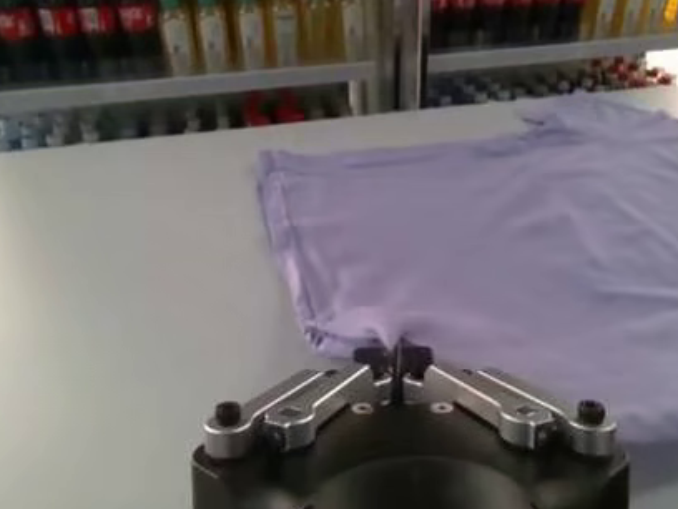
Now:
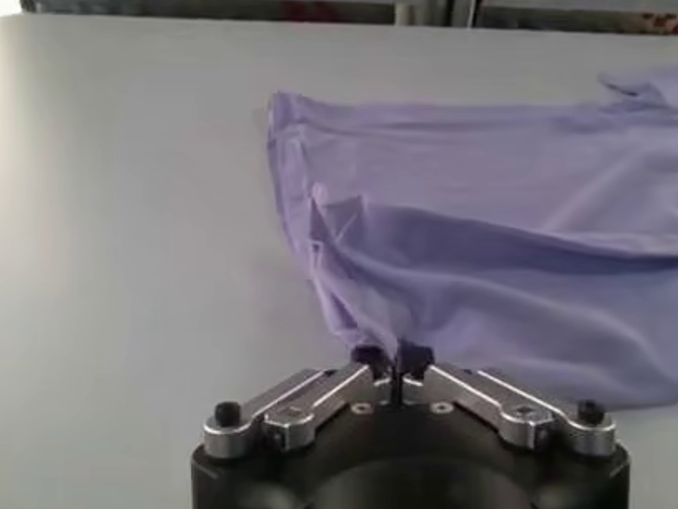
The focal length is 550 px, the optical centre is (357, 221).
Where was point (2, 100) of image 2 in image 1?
out of view
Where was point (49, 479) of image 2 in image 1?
out of view
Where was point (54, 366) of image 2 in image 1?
out of view
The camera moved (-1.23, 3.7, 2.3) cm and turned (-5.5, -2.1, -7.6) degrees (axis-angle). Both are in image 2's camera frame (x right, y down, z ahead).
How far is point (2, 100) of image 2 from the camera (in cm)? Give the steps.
Same point in image 1: out of view, so can't triangulate
Depth by eye ≈ 42.1 cm
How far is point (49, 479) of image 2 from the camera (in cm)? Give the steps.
Same point in image 1: out of view, so can't triangulate
Depth by eye ≈ 19.8 cm
